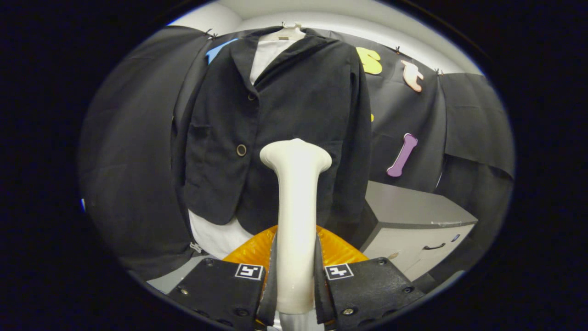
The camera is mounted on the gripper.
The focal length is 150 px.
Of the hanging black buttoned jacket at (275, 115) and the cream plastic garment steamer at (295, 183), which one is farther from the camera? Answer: hanging black buttoned jacket
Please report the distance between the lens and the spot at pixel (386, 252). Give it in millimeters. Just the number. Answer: 240
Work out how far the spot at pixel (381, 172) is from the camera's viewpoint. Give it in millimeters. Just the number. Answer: 746
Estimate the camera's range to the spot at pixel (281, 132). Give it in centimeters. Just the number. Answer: 26.6
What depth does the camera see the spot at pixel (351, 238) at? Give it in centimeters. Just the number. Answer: 30.9
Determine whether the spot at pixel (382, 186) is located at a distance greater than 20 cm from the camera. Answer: yes
